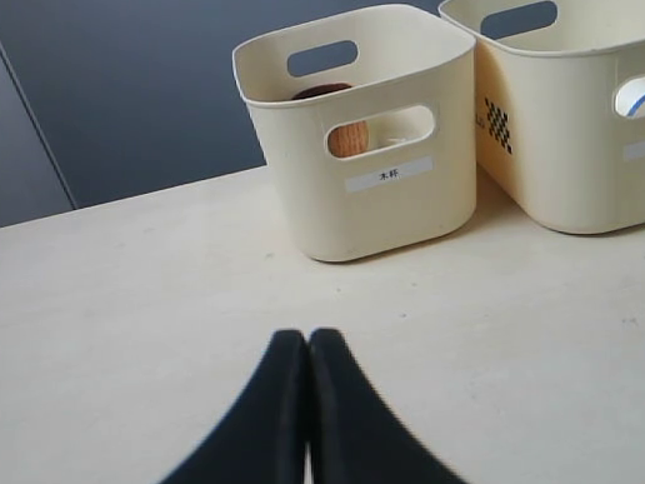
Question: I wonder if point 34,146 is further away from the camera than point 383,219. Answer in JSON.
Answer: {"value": true}

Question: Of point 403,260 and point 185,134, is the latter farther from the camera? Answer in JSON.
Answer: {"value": true}

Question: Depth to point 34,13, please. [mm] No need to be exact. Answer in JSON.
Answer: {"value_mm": 915}

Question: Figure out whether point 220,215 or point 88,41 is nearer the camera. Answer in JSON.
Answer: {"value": "point 220,215"}

